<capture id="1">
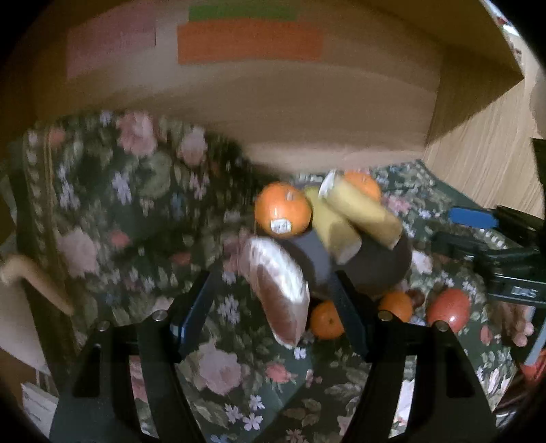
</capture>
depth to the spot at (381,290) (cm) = 17
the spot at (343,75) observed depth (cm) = 26
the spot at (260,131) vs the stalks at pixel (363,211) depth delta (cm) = 9
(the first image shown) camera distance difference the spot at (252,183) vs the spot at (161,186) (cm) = 11
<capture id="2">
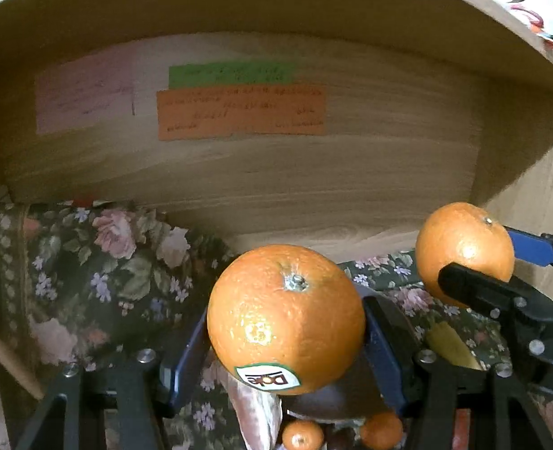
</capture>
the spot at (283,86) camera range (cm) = 29
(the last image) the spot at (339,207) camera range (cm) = 38
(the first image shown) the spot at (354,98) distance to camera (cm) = 29
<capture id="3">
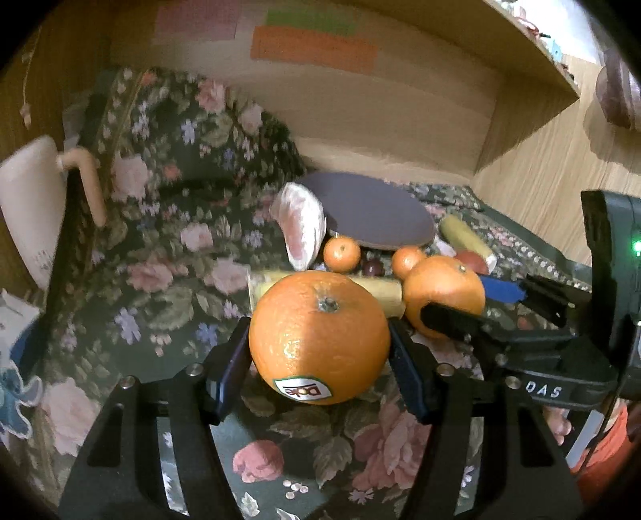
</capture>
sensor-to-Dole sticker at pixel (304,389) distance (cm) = 8
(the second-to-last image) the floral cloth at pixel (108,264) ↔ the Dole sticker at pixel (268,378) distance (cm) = 21
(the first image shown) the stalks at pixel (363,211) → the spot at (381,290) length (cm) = 8
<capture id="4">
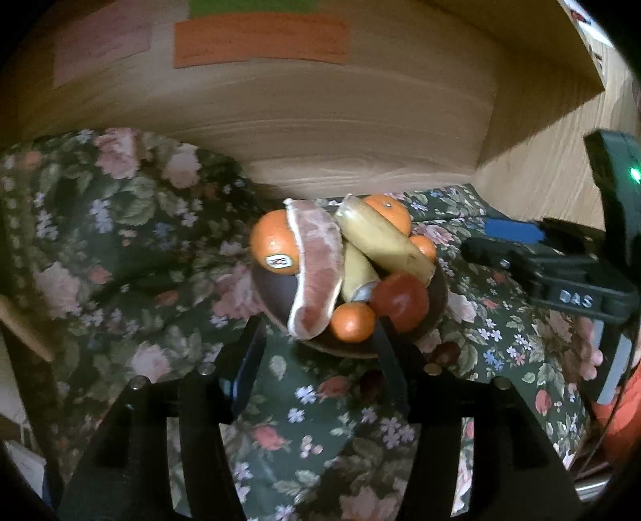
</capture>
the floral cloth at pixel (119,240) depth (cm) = 15
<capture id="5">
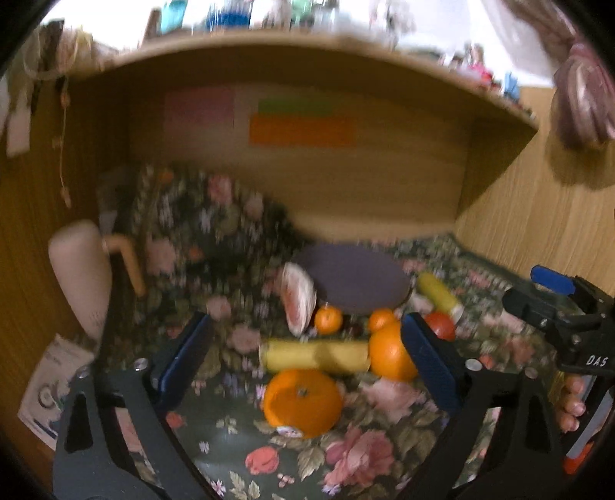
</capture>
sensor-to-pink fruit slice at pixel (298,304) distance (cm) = 28
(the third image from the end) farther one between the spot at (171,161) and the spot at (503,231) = spot at (503,231)
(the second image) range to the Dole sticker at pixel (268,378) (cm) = 8
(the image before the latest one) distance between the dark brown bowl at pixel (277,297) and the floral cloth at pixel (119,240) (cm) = 15
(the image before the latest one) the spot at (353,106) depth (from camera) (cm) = 27
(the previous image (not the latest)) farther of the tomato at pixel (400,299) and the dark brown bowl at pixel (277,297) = dark brown bowl
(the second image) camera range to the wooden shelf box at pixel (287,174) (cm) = 34
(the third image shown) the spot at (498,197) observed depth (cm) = 42
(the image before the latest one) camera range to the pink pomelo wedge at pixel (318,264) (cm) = 18
